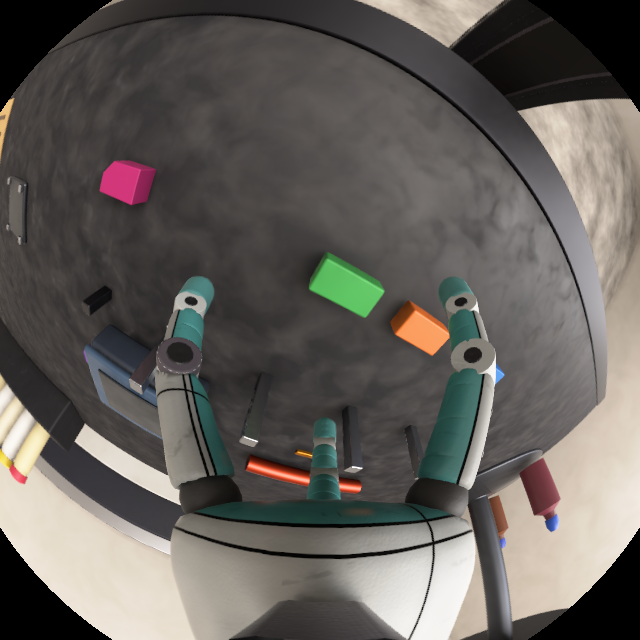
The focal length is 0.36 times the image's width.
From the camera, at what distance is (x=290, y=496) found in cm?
54.8

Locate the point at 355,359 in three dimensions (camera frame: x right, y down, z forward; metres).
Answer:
(0.039, 0.043, 0.245)

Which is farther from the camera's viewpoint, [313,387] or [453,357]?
[313,387]

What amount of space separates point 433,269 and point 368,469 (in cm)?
42.7

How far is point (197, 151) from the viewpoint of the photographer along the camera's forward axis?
137mm

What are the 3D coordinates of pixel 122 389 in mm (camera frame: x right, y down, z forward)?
(-246, 87, 202)

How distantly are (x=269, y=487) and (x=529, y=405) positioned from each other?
0.671 metres

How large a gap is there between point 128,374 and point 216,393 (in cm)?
12.6

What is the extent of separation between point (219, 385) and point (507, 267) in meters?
0.373

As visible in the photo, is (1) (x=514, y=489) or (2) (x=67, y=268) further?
(1) (x=514, y=489)

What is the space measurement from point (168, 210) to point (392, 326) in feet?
0.784

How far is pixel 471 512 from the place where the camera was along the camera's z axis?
1.870 ft

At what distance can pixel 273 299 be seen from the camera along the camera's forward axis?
21.0cm

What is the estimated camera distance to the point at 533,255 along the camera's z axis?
0.555 feet

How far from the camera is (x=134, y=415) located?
0.234m

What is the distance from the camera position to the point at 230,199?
16.2 centimetres

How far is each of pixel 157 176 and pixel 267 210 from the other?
0.387 ft

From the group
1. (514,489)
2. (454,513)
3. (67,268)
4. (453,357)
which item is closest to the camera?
(454,513)

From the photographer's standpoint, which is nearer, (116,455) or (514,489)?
(116,455)

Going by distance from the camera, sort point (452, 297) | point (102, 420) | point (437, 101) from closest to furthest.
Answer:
point (452, 297) < point (437, 101) < point (102, 420)

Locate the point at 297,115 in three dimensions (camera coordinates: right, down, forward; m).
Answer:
(-0.017, -0.156, 0.126)

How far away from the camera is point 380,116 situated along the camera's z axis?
0.405 feet

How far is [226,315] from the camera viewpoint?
0.724 ft
